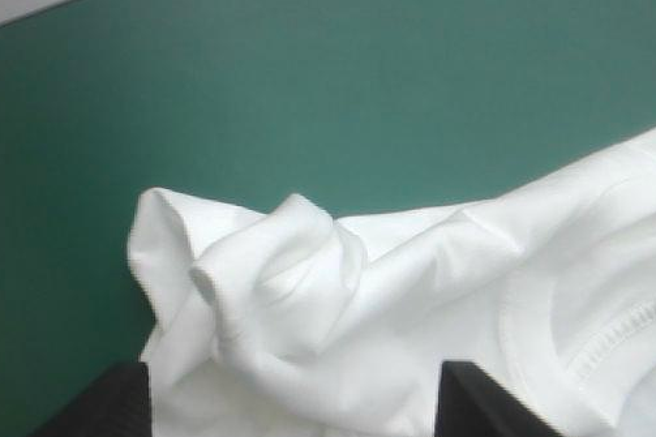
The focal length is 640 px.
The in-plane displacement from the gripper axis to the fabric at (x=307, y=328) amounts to 5 mm to the right and 45 mm down.
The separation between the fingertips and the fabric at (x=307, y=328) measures 120 mm.
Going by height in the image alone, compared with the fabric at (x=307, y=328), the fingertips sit lower.
